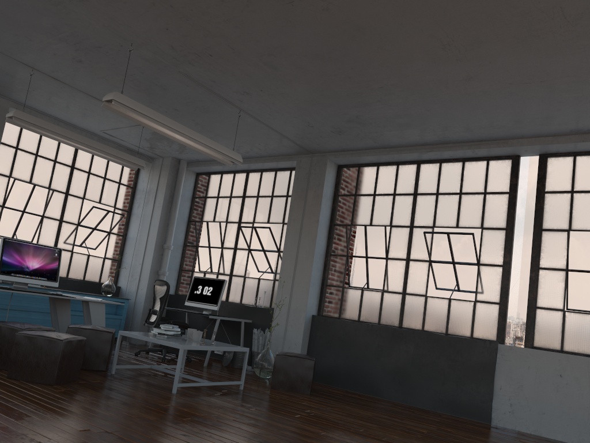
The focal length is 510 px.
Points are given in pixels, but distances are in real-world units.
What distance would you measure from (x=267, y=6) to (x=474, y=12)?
159 cm

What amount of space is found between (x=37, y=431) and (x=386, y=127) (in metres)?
4.84

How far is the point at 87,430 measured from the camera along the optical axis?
318 cm

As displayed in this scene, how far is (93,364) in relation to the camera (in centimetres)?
534

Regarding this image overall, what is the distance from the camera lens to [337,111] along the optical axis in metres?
5.96

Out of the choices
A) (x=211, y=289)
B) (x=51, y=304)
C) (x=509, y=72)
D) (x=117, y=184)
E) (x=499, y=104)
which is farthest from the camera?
(x=117, y=184)

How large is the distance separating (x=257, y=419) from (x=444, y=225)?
3.68 m

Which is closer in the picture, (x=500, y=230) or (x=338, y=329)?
(x=500, y=230)

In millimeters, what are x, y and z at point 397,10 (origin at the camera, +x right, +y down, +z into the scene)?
(779, -1714, 3893)

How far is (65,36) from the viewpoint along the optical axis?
5.10 meters

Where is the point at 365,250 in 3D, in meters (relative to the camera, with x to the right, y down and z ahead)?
(0.99, 0.21, 7.13)

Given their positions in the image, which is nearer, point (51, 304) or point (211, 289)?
point (51, 304)

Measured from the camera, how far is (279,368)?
5934mm

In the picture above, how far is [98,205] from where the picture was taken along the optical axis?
37.3m

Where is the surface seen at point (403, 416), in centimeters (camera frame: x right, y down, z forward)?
(114, 189, 537)

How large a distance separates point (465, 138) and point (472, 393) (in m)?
3.00

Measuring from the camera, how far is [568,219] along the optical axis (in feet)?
19.0

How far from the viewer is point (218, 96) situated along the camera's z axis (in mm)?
6017

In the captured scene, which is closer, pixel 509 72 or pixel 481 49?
pixel 481 49

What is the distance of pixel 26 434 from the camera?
9.55ft

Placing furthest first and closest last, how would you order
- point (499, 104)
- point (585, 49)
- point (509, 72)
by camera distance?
point (499, 104) → point (509, 72) → point (585, 49)

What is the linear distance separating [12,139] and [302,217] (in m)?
4.48

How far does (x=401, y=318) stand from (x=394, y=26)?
12.4 feet
